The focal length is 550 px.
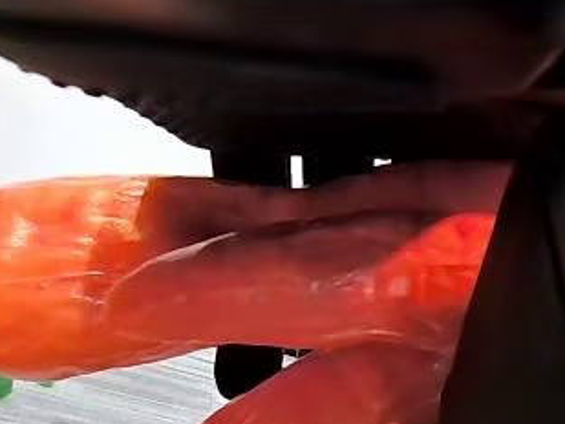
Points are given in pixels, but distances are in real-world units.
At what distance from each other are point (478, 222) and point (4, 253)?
0.070 metres

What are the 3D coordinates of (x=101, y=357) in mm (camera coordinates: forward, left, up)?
(90, 27, -23)

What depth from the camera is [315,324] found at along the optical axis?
8.2 centimetres

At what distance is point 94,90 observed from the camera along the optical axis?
0.070m

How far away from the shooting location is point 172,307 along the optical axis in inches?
3.36

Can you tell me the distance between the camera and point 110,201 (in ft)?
0.311

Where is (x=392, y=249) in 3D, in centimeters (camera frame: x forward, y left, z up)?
(8.0, -1.6, -0.5)

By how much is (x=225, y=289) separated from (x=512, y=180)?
0.146ft

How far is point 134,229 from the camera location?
0.299 ft

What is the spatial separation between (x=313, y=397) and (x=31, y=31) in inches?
2.28

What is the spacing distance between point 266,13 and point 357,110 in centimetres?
2.0

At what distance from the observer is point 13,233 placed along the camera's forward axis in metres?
0.092

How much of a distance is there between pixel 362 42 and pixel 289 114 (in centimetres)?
1.9

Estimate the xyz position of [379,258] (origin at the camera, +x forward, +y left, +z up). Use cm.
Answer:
(8.0, -1.4, -0.7)

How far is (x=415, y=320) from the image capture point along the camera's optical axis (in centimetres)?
7.7

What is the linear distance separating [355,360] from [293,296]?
0.014 meters

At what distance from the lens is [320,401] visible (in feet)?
0.275

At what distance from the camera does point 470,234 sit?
7.8cm
